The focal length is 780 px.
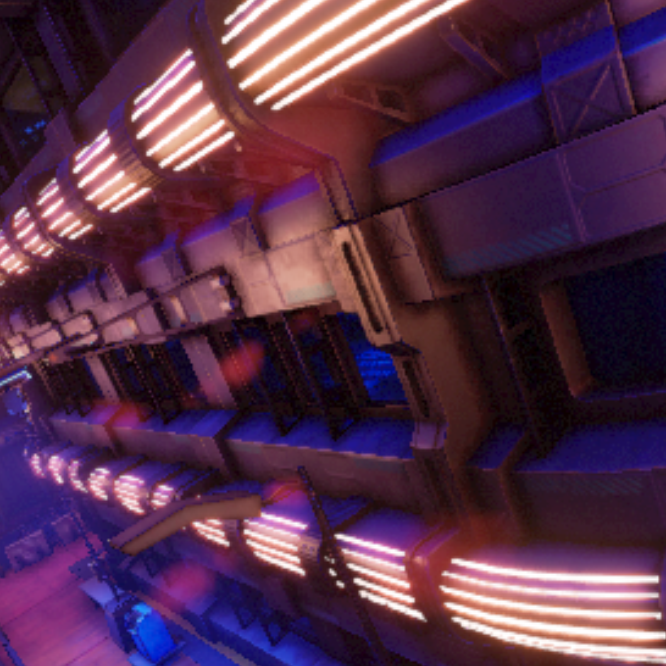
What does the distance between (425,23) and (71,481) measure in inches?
540

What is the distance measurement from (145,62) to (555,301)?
4.74m

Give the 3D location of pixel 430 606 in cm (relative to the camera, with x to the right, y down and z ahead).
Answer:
(88, 249, 698)

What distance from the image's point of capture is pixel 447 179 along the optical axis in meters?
6.11

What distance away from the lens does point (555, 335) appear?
657 cm

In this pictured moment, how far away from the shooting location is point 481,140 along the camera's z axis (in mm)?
5865

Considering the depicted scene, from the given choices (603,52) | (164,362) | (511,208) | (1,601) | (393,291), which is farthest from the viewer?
(1,601)

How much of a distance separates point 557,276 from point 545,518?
76.7 inches

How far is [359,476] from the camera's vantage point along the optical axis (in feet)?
28.1

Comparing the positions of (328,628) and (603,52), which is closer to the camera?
(603,52)

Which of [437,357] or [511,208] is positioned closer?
[511,208]

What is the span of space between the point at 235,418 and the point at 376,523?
11.9 feet

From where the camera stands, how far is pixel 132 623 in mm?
16089

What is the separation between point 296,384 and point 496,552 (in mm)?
3863

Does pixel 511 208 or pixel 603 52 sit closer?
pixel 603 52

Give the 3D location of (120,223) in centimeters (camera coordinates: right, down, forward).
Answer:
(-251, -125, 922)

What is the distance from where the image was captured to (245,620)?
49.5ft

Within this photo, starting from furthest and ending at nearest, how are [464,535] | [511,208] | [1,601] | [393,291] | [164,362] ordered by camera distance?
[1,601]
[164,362]
[464,535]
[393,291]
[511,208]

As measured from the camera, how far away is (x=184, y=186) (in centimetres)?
776

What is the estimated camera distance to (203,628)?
52.7ft

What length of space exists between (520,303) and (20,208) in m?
7.92

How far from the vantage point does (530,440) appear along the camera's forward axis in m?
6.83

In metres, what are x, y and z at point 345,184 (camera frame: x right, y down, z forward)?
(0.05, -1.11, 6.45)
